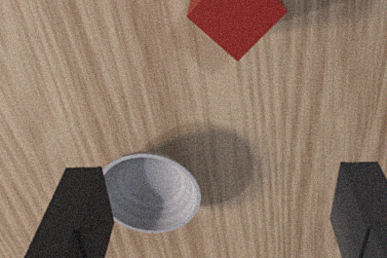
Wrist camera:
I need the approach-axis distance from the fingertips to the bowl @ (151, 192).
0.185 m
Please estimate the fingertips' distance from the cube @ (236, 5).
0.151 m
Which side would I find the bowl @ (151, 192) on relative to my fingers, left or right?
left
